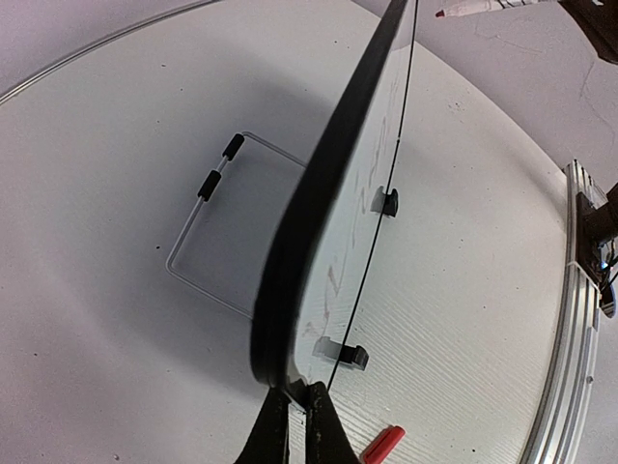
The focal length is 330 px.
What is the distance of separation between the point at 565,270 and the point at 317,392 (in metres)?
0.506

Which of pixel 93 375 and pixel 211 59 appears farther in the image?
pixel 211 59

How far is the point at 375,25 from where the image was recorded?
21.61 inches

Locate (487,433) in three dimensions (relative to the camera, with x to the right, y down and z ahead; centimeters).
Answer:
(18.4, 20.4, 24.3)

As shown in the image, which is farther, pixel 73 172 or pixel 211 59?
pixel 211 59

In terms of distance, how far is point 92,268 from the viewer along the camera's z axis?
22.3 centimetres

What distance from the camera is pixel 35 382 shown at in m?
0.168

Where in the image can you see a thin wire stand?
(210, 185)

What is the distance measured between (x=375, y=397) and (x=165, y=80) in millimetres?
389

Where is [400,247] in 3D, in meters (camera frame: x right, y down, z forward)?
(0.098, 0.022, 0.313)

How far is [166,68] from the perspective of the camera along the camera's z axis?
13.62 inches

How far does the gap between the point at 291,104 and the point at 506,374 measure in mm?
388

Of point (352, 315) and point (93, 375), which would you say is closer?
point (93, 375)

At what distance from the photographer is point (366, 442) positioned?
0.218 meters

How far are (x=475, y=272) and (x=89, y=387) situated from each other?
38.2 cm

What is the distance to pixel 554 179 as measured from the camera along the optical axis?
503 mm

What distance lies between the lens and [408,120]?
1.377 ft

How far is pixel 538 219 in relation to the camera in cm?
41.9
